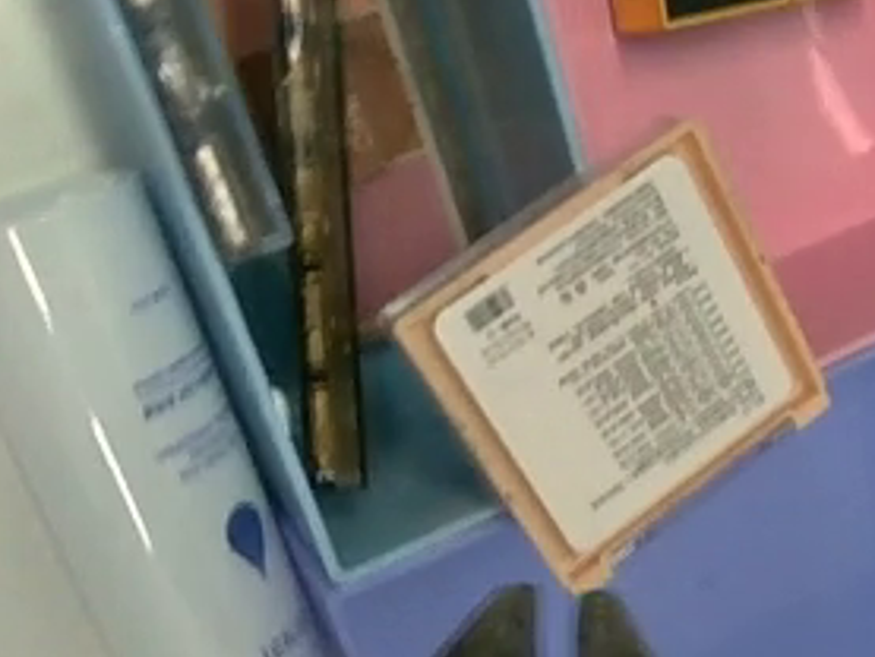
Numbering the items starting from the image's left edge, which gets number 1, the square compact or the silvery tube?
the silvery tube
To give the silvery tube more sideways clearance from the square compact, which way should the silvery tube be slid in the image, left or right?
left
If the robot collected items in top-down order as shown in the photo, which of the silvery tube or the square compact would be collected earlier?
the silvery tube
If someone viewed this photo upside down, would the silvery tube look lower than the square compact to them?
yes
